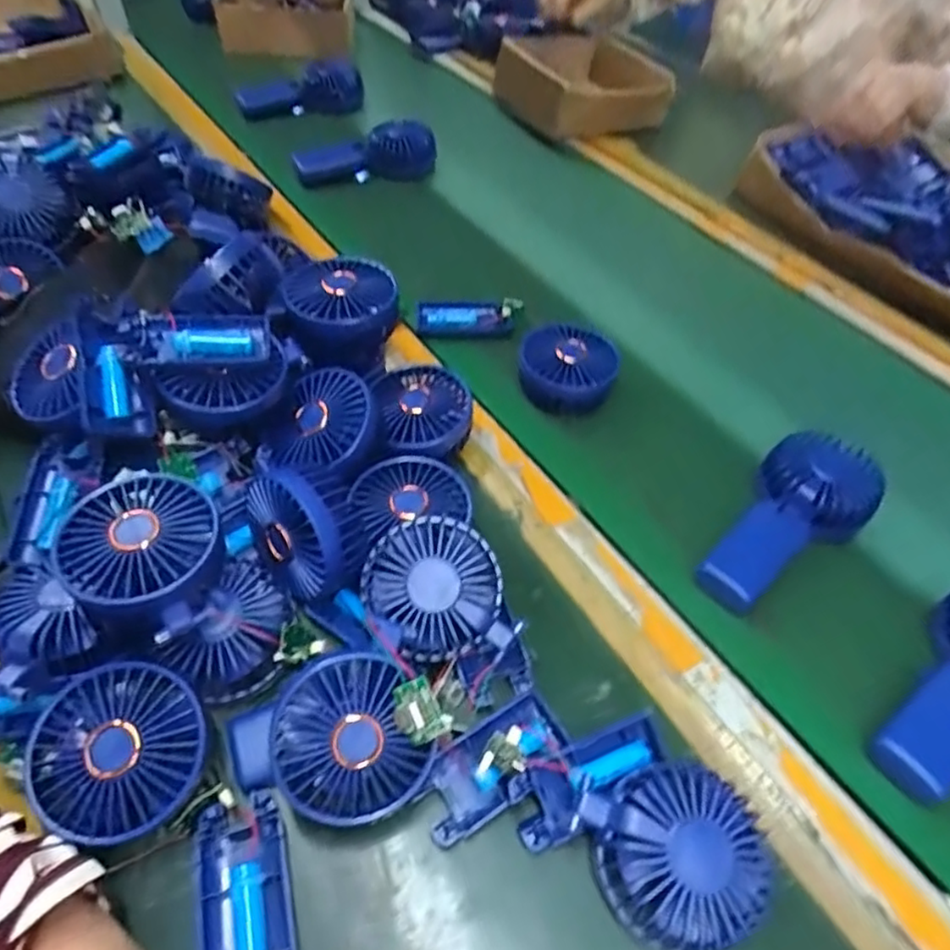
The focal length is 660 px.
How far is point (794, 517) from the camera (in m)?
0.463
